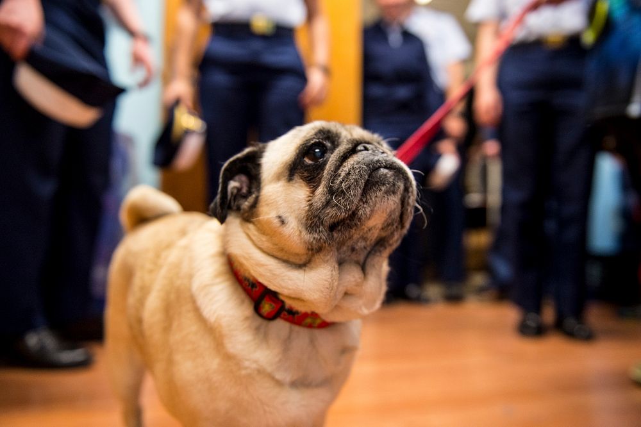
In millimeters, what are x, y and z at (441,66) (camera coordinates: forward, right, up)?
(4453, 1037, 1262)

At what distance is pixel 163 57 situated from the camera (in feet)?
10.5

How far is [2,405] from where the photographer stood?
1861 millimetres

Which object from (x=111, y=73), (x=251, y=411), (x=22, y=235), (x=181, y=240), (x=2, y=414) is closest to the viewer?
(x=251, y=411)

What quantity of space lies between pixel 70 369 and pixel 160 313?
1340 millimetres

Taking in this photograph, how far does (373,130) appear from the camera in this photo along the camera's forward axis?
3.59 metres

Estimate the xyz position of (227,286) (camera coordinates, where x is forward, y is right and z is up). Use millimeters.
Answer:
(1119, -201, -157)

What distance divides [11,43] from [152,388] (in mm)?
1342

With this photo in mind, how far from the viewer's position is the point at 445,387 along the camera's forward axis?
2059 mm

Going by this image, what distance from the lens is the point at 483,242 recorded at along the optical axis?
219 inches

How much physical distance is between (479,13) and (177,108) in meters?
1.83

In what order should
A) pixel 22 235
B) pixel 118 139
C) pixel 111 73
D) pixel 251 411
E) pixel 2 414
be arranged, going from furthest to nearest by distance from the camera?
pixel 118 139
pixel 111 73
pixel 22 235
pixel 2 414
pixel 251 411

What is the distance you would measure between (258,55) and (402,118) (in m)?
1.71

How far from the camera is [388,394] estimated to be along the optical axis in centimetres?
198

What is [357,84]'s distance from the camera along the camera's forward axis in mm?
3549

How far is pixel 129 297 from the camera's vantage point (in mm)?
1391

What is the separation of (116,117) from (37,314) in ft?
4.13

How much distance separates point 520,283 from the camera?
2.83 metres

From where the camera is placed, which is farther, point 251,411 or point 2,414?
point 2,414

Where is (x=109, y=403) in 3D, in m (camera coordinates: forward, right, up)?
(1.89, -0.77, -0.69)

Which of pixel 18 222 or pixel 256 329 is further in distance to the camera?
pixel 18 222

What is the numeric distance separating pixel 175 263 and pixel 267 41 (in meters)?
1.29
